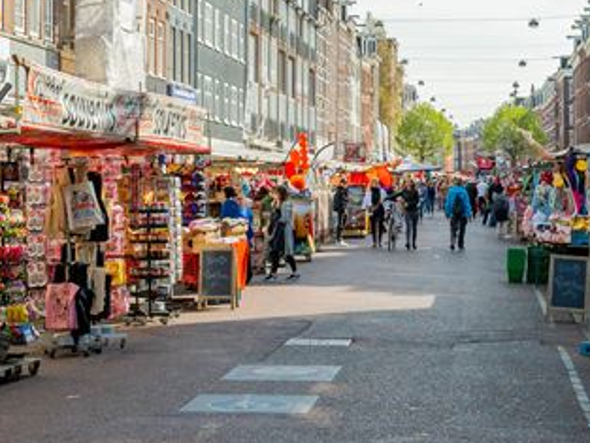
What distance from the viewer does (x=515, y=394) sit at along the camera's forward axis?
524 inches

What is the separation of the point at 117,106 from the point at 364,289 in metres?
9.35

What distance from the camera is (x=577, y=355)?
1637 cm

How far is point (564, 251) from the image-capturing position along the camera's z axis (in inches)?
822

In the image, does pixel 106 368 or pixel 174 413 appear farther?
pixel 106 368

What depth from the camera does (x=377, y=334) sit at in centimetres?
1851

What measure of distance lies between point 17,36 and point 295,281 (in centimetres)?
1321

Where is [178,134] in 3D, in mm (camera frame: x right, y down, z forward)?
(-1698, -1258, 21073)

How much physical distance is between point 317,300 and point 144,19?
2774 cm

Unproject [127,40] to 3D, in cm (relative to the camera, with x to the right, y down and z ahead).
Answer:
(-516, -556, 4445)

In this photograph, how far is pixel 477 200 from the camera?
78.0 meters

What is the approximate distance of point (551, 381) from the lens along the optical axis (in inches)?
560

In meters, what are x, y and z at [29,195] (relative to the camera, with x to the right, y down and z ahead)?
(-3.20, -0.32, 17.43)

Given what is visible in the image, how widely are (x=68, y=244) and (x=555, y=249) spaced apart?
7.54 meters

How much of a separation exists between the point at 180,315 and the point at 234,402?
368 inches

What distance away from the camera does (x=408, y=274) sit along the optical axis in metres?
31.3

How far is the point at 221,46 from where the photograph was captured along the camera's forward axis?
66876 mm

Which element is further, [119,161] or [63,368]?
[119,161]

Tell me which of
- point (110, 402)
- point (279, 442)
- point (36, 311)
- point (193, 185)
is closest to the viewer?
point (279, 442)

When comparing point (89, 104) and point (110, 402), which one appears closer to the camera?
point (110, 402)

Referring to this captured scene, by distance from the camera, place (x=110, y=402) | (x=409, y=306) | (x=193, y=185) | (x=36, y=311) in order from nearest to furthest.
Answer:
(x=110, y=402)
(x=36, y=311)
(x=409, y=306)
(x=193, y=185)

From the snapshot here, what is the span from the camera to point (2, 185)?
58.4 ft

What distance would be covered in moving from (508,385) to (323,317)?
7214mm
